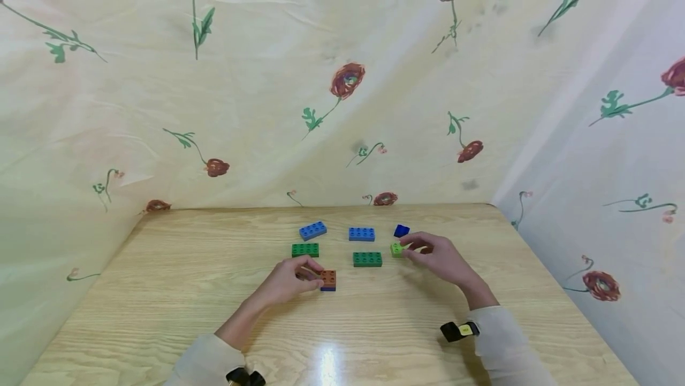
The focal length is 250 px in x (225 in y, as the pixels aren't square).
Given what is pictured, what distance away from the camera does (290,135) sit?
1.761 ft

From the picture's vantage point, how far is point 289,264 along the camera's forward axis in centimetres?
49.2

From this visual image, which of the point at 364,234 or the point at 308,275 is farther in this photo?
the point at 364,234

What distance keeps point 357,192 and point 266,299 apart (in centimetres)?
38.7

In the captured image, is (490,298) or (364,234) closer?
(490,298)

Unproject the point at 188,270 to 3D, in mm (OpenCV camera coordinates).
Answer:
(-329, 194, 574)

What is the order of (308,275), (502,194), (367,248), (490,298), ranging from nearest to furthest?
(490,298), (308,275), (367,248), (502,194)

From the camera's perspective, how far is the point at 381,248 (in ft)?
2.01

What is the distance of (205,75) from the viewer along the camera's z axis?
0.44 meters

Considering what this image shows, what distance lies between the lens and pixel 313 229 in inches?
25.24

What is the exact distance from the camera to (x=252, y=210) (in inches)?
28.45

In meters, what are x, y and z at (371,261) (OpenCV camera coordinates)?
(0.085, 0.171, 0.575)

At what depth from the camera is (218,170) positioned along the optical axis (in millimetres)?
607

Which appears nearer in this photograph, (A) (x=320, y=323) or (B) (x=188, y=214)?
(A) (x=320, y=323)

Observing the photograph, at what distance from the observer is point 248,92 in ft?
1.53

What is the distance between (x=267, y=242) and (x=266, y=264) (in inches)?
2.55

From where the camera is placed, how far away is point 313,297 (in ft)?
1.71

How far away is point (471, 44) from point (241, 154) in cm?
50.5

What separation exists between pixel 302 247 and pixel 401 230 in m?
0.25

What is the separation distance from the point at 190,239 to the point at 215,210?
111 mm

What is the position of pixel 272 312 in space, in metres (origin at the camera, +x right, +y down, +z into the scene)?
(-0.121, 0.260, 0.498)

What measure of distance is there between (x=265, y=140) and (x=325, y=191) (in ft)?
0.75

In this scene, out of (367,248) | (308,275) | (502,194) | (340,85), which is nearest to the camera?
(340,85)
